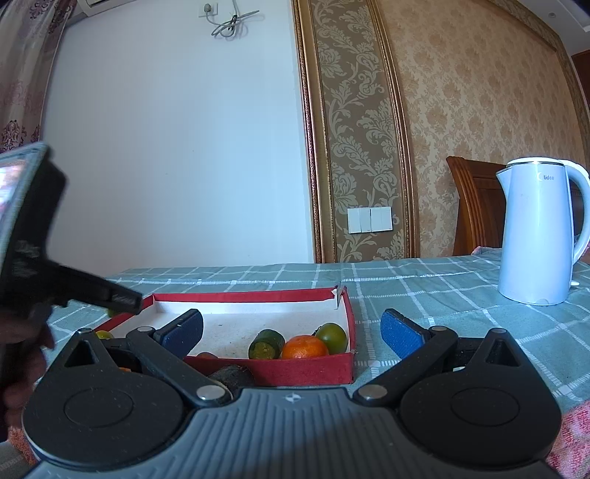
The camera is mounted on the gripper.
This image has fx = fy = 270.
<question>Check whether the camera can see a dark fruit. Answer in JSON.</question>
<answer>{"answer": true}</answer>
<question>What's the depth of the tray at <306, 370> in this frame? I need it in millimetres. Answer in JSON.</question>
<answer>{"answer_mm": 221}</answer>
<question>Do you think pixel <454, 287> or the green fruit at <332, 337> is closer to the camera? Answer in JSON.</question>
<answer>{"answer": "green fruit at <332, 337>"}</answer>
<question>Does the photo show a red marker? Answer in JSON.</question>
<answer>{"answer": false}</answer>
